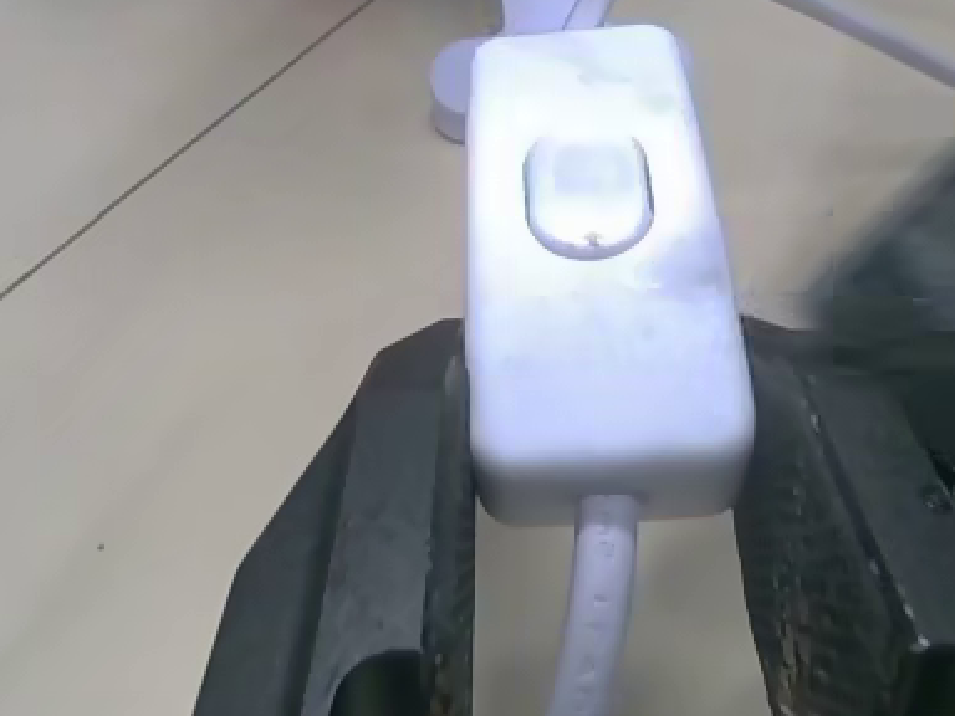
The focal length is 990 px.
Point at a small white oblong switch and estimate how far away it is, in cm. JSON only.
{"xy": [593, 247], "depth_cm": 8.6}
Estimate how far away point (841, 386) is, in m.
0.07
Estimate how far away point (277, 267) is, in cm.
23.7
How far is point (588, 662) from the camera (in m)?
0.08
